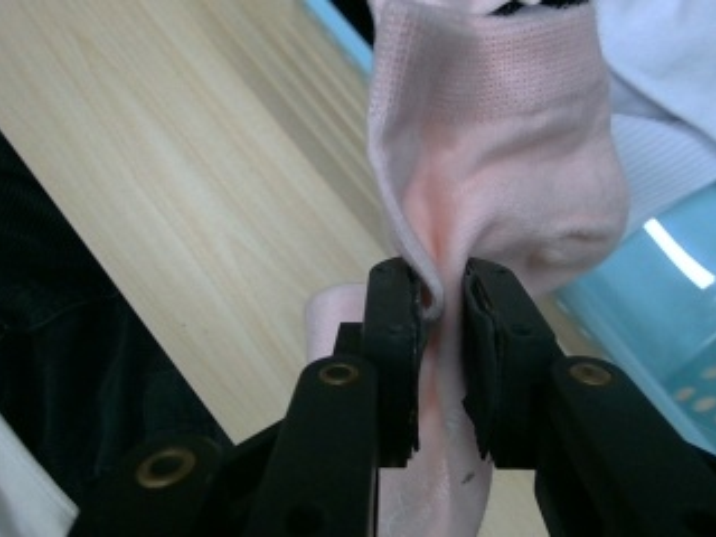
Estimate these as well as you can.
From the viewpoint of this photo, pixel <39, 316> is 331 millimeters away.
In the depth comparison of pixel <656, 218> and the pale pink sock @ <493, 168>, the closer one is the pale pink sock @ <493, 168>.
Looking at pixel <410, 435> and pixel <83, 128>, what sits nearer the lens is pixel <410, 435>.
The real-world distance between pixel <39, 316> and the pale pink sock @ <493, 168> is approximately 332 millimeters.
